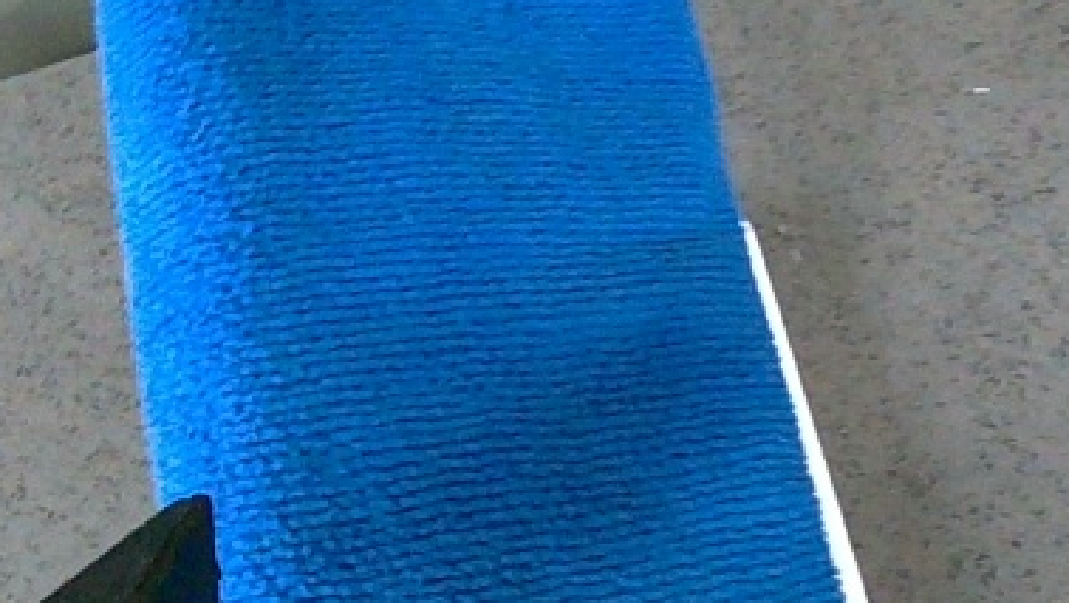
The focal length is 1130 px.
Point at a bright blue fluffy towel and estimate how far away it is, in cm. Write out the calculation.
Position in the image: (448, 406)
Edges: (148, 442), (790, 356)
Size in pixels = √((790 - 148)² + (442 - 356)²) = 648 px
Physical size ≈ 9.8 cm
Depth = focal length × physical size / size in pixels = 1130 × 9.8 / 648 = 17.1 cm
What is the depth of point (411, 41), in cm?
17.8
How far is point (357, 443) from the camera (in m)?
0.155
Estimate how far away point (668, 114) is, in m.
0.192
